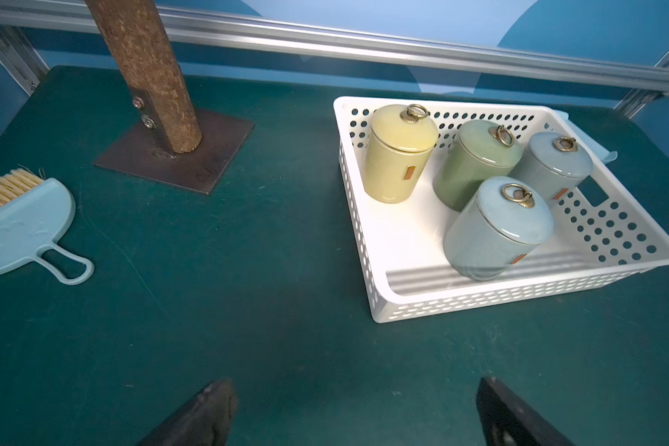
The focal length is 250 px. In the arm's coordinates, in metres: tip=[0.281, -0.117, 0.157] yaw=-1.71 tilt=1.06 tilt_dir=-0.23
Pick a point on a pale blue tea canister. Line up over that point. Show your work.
Pale blue tea canister: at (503, 223)
Spot straight below the gripper: (330, 402)
Offset right in the picture ≈ 0.144 m
Offset up in the picture ≈ 0.126 m
Picture right, in the arm's axes = (cos(yaw), sin(yaw)) = (cos(-1.71), sin(-1.71)) = (-0.139, -0.990)
Picture up, in the arm's axes = (-sin(yaw), cos(yaw)) = (0.990, -0.139)
Move = offset right * picture right + offset up * picture up = 0.144 * (-0.139, -0.990) + 0.126 * (0.990, -0.139) = (0.105, -0.160) m
Target = tip + move = (0.281, -0.117) + (0.105, -0.160) = (0.386, -0.277) m
Distance to move = sqrt(0.105^2 + (-0.160)^2) = 0.191 m
Lined up to begin with (within 0.02 m)? 0.191 >= 0.02, so no
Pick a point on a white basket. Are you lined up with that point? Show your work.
White basket: at (415, 286)
Spot straight below the gripper: (330, 402)
Offset right in the picture ≈ 0.089 m
Offset up in the picture ≈ 0.102 m
Picture right, in the arm's axes = (cos(yaw), sin(yaw)) = (cos(-1.71), sin(-1.71)) = (-0.139, -0.990)
Picture up, in the arm's axes = (-sin(yaw), cos(yaw)) = (0.990, -0.139)
Move = offset right * picture right + offset up * picture up = 0.089 * (-0.139, -0.990) + 0.102 * (0.990, -0.139) = (0.089, -0.102) m
Target = tip + move = (0.281, -0.117) + (0.089, -0.102) = (0.370, -0.219) m
Distance to move = sqrt(0.089^2 + (-0.102)^2) = 0.135 m
Lined up (within 0.02 m)? 0.135 >= 0.02, so no
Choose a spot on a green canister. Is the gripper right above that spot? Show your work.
Green canister: at (486, 152)
Spot straight below the gripper: (330, 402)
Offset right in the picture ≈ 0.156 m
Offset up in the picture ≈ 0.220 m
Picture right, in the arm's axes = (cos(yaw), sin(yaw)) = (cos(-1.71), sin(-1.71)) = (-0.139, -0.990)
Picture up, in the arm's axes = (-sin(yaw), cos(yaw)) = (0.990, -0.139)
Move = offset right * picture right + offset up * picture up = 0.156 * (-0.139, -0.990) + 0.220 * (0.990, -0.139) = (0.196, -0.185) m
Target = tip + move = (0.281, -0.117) + (0.196, -0.185) = (0.477, -0.302) m
Distance to move = sqrt(0.196^2 + (-0.185)^2) = 0.270 m
Lined up (within 0.02 m)? 0.270 >= 0.02, so no
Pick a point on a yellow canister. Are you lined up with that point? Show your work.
Yellow canister: at (403, 138)
Spot straight below the gripper: (330, 402)
Offset right in the picture ≈ 0.060 m
Offset up in the picture ≈ 0.221 m
Picture right, in the arm's axes = (cos(yaw), sin(yaw)) = (cos(-1.71), sin(-1.71)) = (-0.139, -0.990)
Picture up, in the arm's axes = (-sin(yaw), cos(yaw)) = (0.990, -0.139)
Move = offset right * picture right + offset up * picture up = 0.060 * (-0.139, -0.990) + 0.221 * (0.990, -0.139) = (0.210, -0.090) m
Target = tip + move = (0.281, -0.117) + (0.210, -0.090) = (0.491, -0.207) m
Distance to move = sqrt(0.210^2 + (-0.090)^2) = 0.228 m
Lined up (within 0.02 m)? 0.228 >= 0.02, so no
